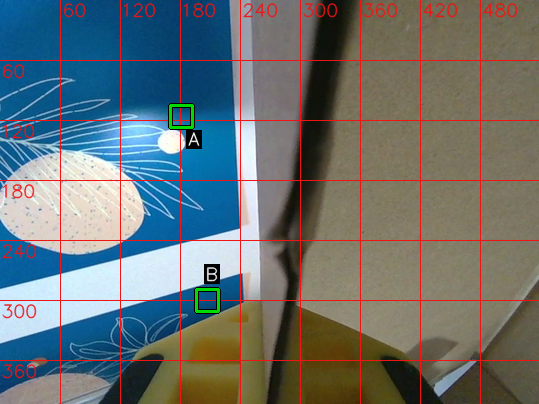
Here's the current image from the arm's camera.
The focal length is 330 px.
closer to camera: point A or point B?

point A

